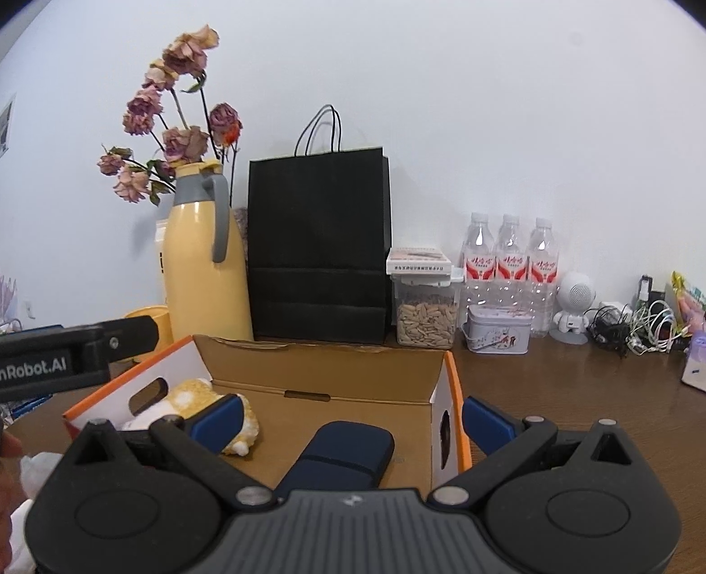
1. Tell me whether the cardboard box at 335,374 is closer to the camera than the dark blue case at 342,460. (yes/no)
no
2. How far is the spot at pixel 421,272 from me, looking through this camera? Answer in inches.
19.2 inches
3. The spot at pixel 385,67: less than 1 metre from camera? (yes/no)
yes
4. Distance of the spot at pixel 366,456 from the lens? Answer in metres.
0.246 metres
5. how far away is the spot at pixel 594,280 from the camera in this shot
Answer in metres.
0.563 metres
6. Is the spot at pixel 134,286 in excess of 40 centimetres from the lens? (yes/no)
yes
